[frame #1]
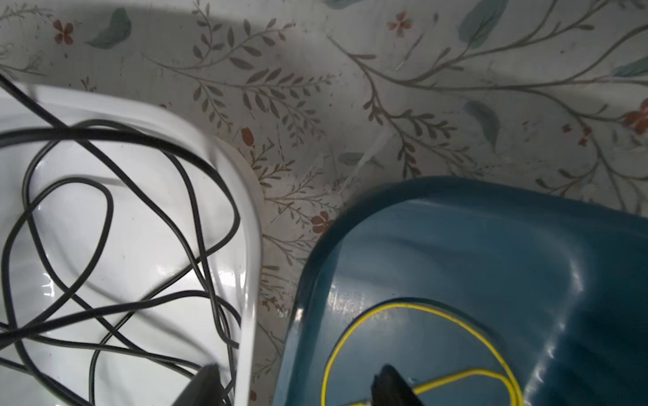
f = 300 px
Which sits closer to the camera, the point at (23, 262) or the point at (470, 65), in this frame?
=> point at (470, 65)
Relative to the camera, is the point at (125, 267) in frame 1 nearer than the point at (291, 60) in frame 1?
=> Nope
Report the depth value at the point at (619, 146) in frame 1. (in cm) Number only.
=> 16.4
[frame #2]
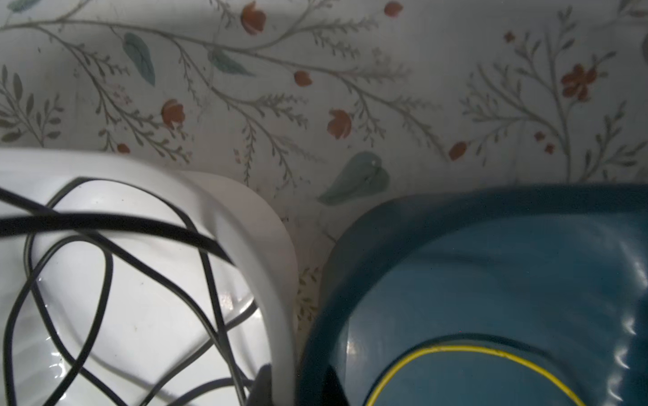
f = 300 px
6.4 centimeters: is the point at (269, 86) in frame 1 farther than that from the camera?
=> Yep
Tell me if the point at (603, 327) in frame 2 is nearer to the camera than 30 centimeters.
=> Yep
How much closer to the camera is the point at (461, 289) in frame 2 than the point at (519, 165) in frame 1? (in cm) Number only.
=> 2.5
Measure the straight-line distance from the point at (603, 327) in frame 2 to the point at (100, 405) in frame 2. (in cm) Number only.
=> 24.3
